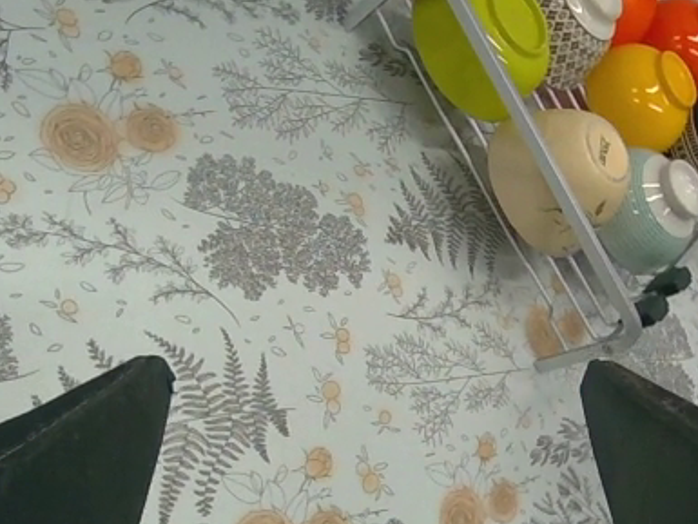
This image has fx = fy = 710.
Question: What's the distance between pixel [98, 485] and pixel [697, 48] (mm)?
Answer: 719 millimetres

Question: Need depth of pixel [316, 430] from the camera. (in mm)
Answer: 412 millimetres

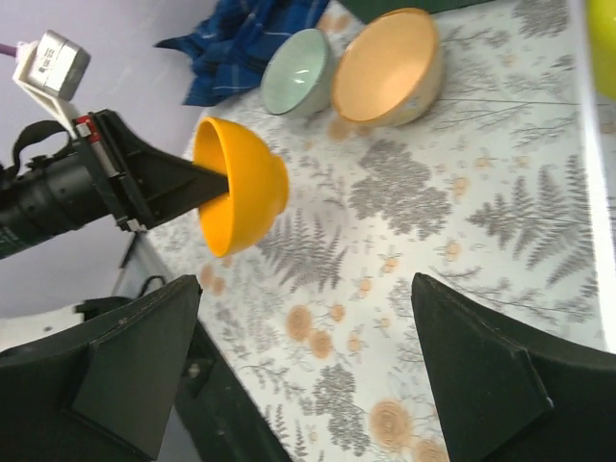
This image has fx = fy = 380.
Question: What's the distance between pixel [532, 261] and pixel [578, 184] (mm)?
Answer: 64 millimetres

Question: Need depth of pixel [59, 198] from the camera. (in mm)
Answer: 289 millimetres

